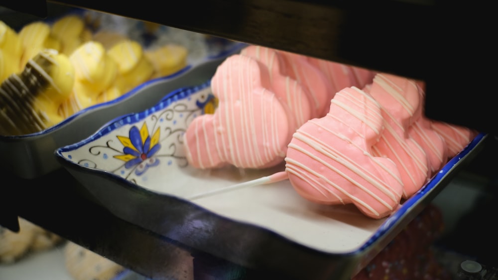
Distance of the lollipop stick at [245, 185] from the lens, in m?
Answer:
0.632
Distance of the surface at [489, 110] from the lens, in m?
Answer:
0.390
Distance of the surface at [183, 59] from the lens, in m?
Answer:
0.808
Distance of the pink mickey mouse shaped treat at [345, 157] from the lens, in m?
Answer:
0.578
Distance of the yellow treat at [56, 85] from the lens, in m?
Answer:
0.687
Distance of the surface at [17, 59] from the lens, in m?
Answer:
0.748
